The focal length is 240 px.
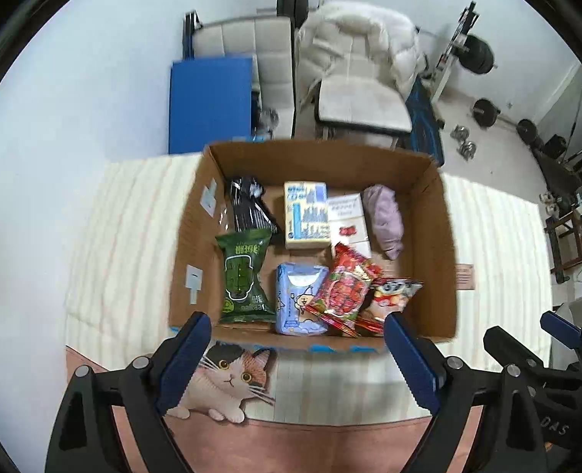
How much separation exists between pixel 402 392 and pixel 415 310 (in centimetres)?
13.6

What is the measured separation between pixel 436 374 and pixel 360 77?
128.0cm

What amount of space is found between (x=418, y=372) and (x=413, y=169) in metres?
0.319

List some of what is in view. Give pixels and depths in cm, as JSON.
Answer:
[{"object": "crumpled purple cloth", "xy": [385, 221], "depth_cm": 31.9}, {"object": "orange bag", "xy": [390, 297], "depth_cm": 27.5}, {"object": "red snack bag", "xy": [346, 292], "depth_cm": 29.3}, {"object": "cardboard box", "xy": [440, 232], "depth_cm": 27.1}, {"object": "white box", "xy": [348, 221], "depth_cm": 35.0}, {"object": "black packet", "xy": [249, 209], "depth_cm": 34.4}]

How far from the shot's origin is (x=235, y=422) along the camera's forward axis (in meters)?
0.270

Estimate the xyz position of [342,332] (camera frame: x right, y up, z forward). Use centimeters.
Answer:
(7.0, -13.1, 29.9)

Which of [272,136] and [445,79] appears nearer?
[272,136]

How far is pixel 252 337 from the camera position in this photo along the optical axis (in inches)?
9.34

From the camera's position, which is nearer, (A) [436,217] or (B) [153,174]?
(A) [436,217]

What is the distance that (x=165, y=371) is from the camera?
67 millimetres

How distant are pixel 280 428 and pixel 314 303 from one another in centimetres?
21.0

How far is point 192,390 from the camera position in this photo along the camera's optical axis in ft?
0.941

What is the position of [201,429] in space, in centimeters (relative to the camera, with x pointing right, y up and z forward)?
(-14.8, -30.8, 26.3)

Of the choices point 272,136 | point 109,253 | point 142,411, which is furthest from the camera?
point 272,136

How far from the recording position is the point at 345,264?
0.303m

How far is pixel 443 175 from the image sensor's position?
407 mm

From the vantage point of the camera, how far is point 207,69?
0.618 metres

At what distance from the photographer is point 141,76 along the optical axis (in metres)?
0.463
